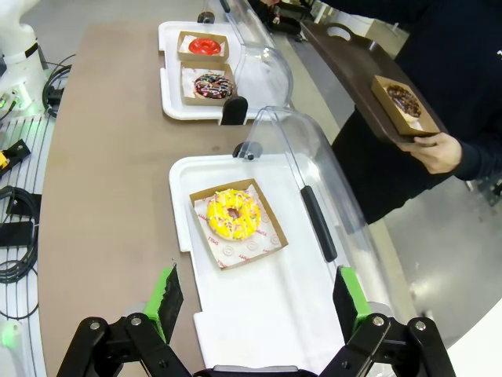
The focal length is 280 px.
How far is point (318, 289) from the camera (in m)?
0.479
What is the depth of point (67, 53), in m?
1.648
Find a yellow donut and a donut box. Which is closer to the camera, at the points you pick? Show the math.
Yellow donut: at (238, 227), depth: about 46.8 cm
Donut box: at (187, 38), depth: about 75.2 cm
Depths: 46.8 < 75.2
Closer: yellow donut
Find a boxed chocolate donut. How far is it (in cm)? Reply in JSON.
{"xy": [410, 117], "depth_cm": 42.4}
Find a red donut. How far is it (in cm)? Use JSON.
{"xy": [205, 46], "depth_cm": 72.2}
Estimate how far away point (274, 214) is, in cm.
50.2
